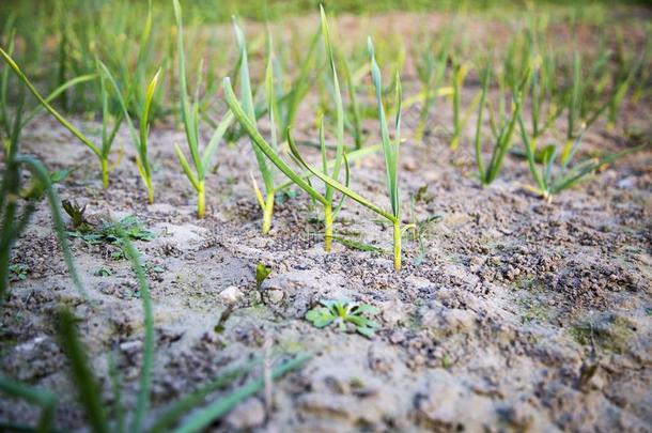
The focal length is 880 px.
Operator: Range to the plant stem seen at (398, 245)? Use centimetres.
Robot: 71.7
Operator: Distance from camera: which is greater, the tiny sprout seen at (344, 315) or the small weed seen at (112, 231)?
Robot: small weed
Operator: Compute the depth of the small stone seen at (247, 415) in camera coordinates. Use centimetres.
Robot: 55.1
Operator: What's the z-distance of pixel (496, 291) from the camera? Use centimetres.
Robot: 70.7
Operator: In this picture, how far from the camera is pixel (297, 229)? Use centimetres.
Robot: 79.1
